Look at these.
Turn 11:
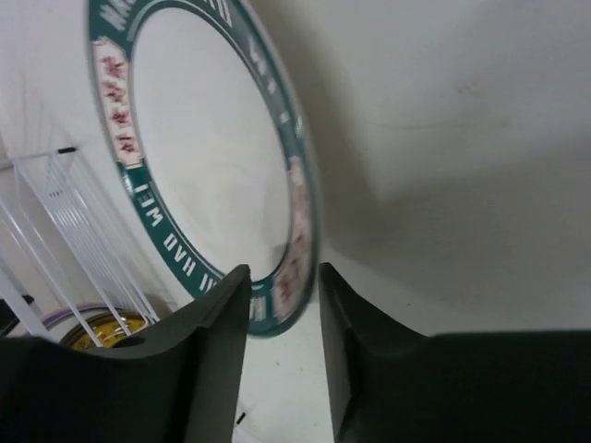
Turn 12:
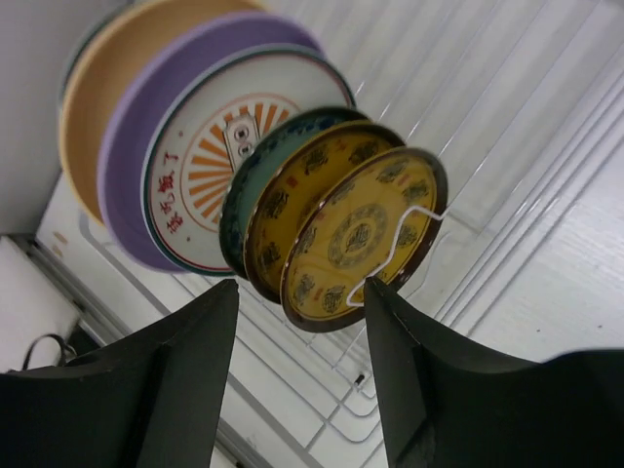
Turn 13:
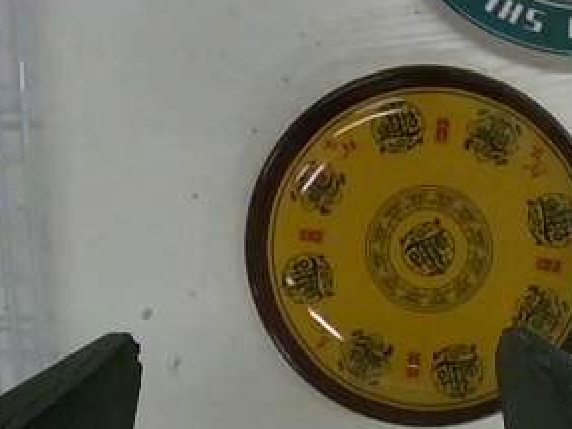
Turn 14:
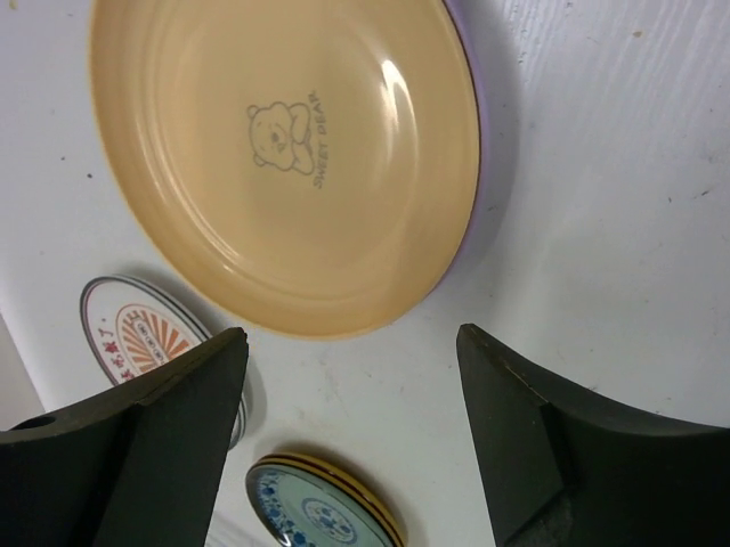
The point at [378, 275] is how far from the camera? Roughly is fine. It's roughly 0.22 m from the lens.
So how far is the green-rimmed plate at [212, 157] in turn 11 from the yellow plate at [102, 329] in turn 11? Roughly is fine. It comes to 0.33 m.
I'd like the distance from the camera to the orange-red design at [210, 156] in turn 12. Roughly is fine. 0.25 m or so.
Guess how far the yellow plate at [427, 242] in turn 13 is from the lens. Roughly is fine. 0.34 m.
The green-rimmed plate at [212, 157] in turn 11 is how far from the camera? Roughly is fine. I'd say 0.18 m.
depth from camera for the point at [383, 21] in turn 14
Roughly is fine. The point at [383, 21] in turn 14 sits about 0.18 m away.
